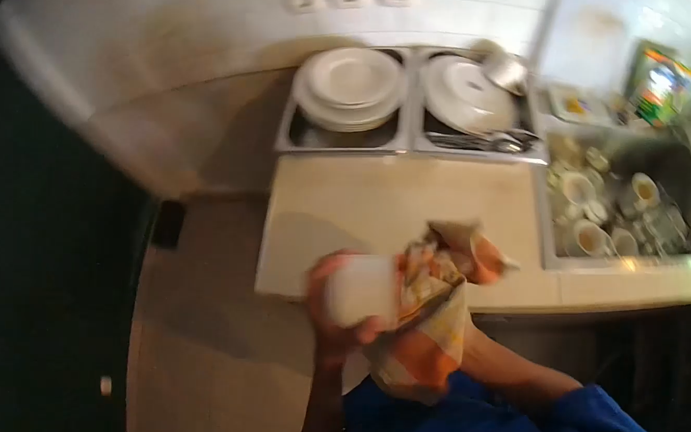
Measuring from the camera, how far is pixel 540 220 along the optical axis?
511 mm

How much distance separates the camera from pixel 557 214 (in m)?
0.603

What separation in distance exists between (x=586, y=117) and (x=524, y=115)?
0.513ft

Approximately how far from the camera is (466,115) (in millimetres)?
575

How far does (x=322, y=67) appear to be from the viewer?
0.628 meters

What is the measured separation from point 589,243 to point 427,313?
498mm

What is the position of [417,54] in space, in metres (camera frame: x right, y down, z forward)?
(0.154, -0.380, 0.669)

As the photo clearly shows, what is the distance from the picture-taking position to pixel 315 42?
2.388 feet

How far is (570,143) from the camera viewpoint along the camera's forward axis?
28.60 inches

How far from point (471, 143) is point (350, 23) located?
15.71 inches

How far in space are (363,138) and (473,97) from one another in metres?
0.257

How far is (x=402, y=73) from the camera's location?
641 millimetres

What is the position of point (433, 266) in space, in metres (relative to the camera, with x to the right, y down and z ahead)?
(0.090, 0.052, 0.320)

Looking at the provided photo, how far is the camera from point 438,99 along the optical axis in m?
0.595

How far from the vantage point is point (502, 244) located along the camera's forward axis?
499 millimetres

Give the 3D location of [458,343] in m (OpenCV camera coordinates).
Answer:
(0.111, 0.130, 0.290)
